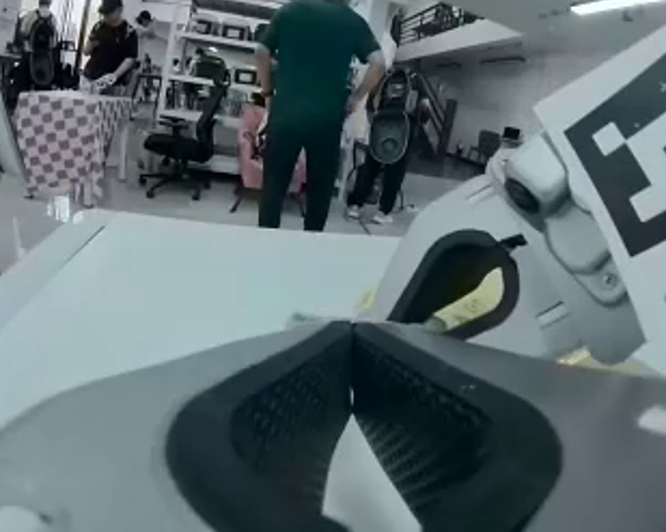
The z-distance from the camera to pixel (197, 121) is 2.65 m.
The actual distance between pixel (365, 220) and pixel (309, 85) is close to 1.75 m.
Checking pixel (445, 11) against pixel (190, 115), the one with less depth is pixel (190, 115).
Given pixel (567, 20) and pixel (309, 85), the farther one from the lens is pixel (567, 20).
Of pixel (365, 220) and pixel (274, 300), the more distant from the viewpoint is pixel (365, 220).
